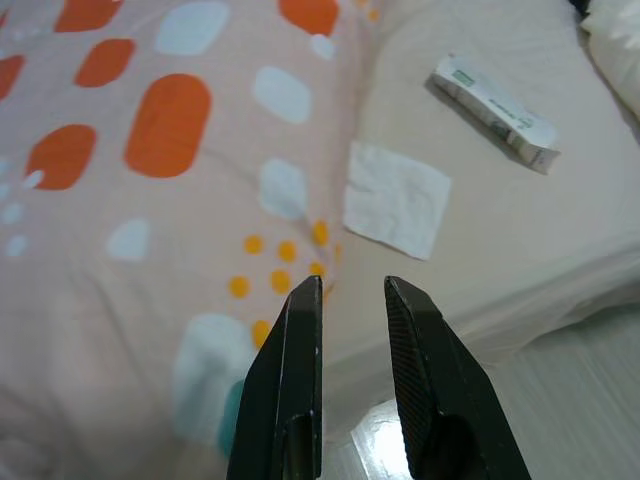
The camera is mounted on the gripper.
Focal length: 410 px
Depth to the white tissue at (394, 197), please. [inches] 15.3 in
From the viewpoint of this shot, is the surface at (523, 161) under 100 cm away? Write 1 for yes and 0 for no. 1
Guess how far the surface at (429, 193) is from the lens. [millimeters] 395 mm
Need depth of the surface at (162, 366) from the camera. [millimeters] 219 mm
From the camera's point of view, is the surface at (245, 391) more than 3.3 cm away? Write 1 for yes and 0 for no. 1
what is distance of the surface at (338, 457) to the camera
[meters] 0.685 m
